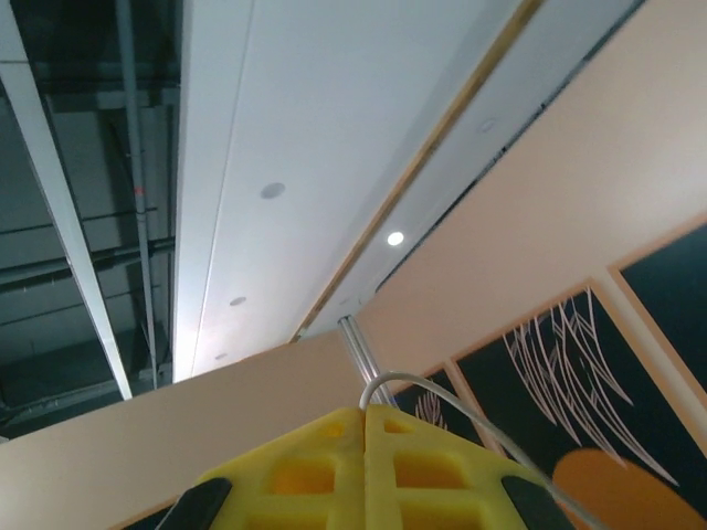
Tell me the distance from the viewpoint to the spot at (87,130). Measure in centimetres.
254.8 centimetres.
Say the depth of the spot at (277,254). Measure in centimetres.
311.8 centimetres.
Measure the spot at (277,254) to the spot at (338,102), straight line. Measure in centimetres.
135.9 centimetres.
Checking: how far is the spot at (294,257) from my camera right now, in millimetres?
3281 millimetres.
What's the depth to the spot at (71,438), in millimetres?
760 millimetres.
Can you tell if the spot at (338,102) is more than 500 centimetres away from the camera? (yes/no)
No.
